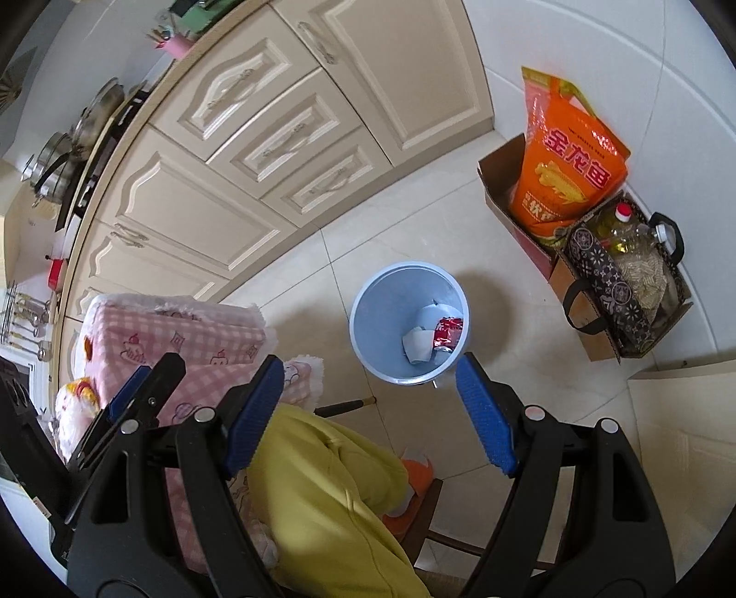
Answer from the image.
Is the surface at (425,171) nearer to the point the photo was taken from than the surface at (363,70)? True or false?
=> false
checking depth order, the surface at (586,289) or the surface at (272,252) nearer the camera?
=> surface at (586,289)
Tell me the distance from the viewpoint to the surface at (489,91). Measure in meters. Leave out the unit.
=> 0.70
How far do you reckon the surface at (489,91) is from the surface at (363,70) in meters? Leave out the unit.
=> 0.43
What is the distance between the camera and the surface at (592,328) in meters? Leave out the unit.
=> 0.35
Depth of the surface at (202,412) from the viewer in meters? Leave out the unit.
=> 0.07
how far is the surface at (586,289) from the surface at (425,171) in real life
Measure in meters. Leave out the unit.
=> 0.72
